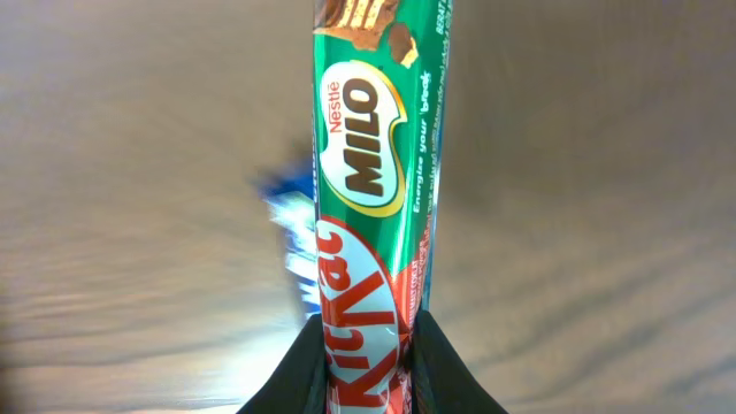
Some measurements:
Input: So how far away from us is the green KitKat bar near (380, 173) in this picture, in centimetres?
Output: 6.6 centimetres
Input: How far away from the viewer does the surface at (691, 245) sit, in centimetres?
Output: 14.8 centimetres
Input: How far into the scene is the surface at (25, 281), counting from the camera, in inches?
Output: 8.0 inches
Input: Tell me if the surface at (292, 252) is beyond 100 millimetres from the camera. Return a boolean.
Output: True
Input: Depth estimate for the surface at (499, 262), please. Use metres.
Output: 0.161 metres
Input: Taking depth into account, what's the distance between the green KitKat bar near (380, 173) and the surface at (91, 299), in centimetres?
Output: 20.5 centimetres
